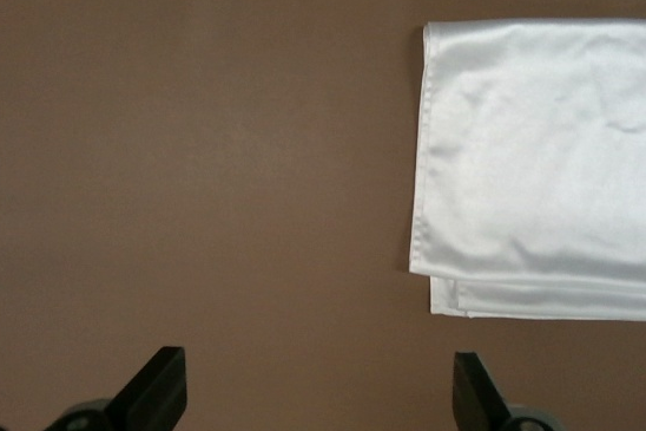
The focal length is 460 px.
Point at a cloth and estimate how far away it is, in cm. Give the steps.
Position in the image: (569, 197)
Opposite edges: (566, 20), (566, 318)
Size in pixels = 318 - 20 = 298 px
True size: about 35.8 cm
Depth = focal length * true size / size in pixels = 460 * 35.8 / 298 = 55.3 cm
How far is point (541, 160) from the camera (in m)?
0.554
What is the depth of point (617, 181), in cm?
54.9
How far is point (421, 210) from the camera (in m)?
0.566
